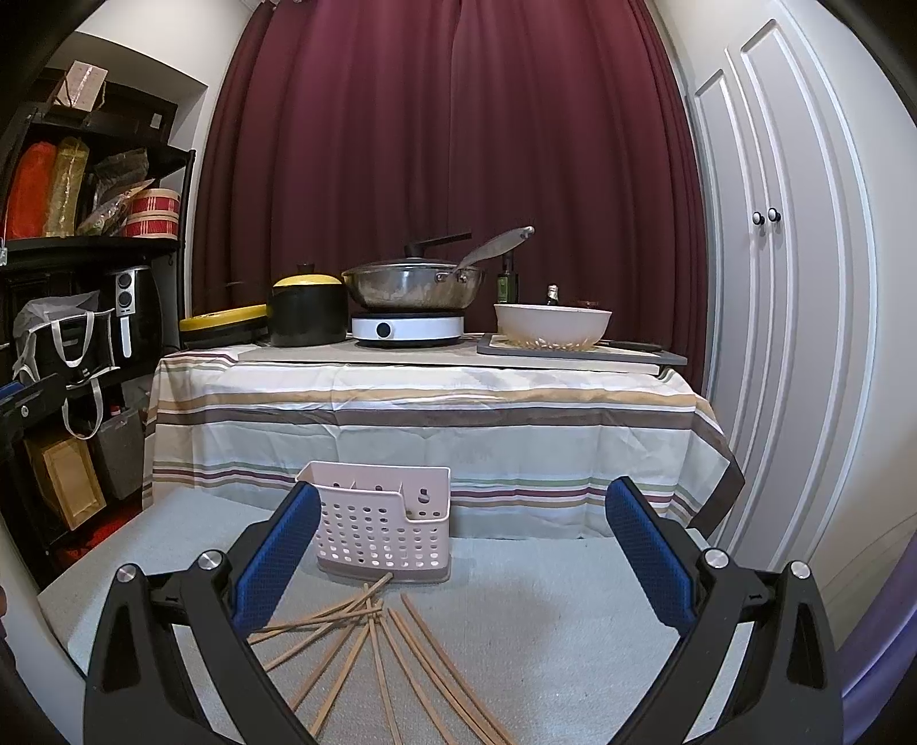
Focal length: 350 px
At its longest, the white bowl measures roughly 20.9 centimeters.
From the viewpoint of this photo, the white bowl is 60.3 centimeters away.
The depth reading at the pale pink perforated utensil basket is 37.9 centimeters.
